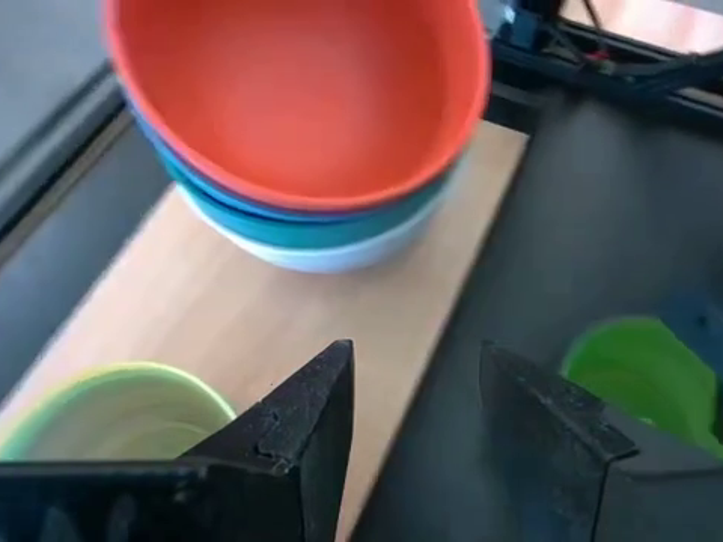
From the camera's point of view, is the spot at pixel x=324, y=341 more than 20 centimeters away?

Yes

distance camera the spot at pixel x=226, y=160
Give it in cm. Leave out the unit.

21.3

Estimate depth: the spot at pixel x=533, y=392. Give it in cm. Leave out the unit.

7.7

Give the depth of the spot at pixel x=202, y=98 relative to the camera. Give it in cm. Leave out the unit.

21.2

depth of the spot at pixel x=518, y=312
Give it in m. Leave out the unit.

0.422

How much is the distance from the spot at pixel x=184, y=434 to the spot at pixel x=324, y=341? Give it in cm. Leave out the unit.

8.5

